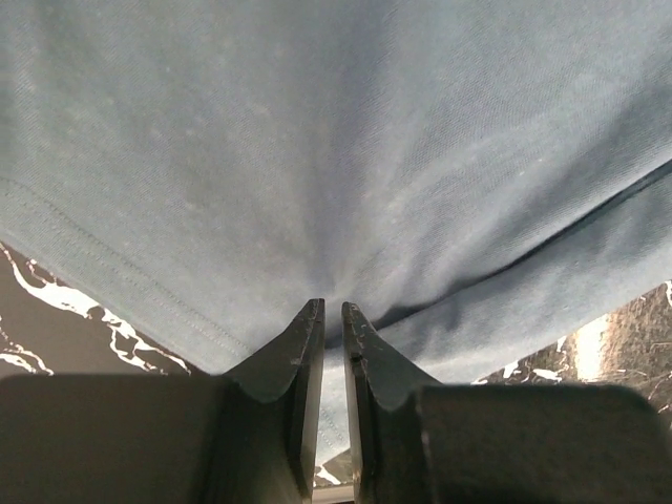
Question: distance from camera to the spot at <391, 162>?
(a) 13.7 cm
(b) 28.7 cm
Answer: a

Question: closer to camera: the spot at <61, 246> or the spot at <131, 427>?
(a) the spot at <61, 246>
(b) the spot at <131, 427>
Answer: b

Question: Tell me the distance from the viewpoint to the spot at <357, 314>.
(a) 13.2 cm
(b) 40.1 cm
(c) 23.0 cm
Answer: a

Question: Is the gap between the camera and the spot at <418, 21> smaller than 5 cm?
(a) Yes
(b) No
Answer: b

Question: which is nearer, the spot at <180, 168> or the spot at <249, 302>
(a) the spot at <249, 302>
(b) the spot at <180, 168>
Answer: b

